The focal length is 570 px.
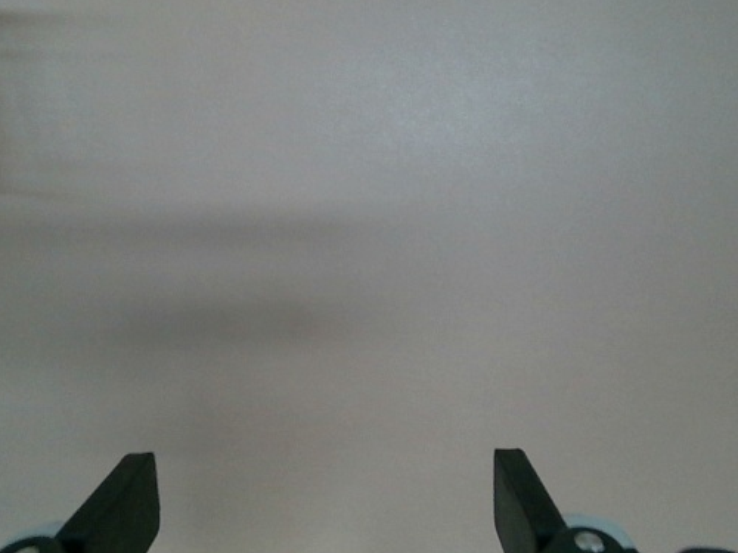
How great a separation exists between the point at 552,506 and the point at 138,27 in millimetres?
543

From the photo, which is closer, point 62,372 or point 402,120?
point 402,120

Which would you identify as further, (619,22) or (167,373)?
(167,373)

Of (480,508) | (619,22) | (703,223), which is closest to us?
(619,22)

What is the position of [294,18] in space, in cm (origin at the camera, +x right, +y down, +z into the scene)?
(-6.8, -23.7, 51.2)

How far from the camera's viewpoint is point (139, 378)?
1.916 feet

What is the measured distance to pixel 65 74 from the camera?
52.1cm

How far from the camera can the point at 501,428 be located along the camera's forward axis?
1.959ft

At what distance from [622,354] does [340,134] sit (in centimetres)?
35.7

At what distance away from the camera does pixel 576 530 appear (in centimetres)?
11.4

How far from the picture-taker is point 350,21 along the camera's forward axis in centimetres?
51.3

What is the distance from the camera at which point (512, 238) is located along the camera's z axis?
55.6 centimetres

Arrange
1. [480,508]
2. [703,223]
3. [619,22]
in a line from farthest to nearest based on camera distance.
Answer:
1. [480,508]
2. [703,223]
3. [619,22]

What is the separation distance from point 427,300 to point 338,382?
0.12 m

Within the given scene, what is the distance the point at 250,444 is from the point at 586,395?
351 mm

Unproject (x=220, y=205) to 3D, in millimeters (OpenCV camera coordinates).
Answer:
(-143, -69, 548)

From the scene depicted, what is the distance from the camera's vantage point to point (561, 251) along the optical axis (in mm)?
559

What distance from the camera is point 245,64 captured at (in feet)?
1.71

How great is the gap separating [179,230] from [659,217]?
466mm

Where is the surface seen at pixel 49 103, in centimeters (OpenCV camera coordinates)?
(-30.2, -16.3, 52.7)

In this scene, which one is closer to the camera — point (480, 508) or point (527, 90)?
point (527, 90)

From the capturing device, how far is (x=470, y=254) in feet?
1.83

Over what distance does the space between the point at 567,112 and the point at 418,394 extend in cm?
31.2
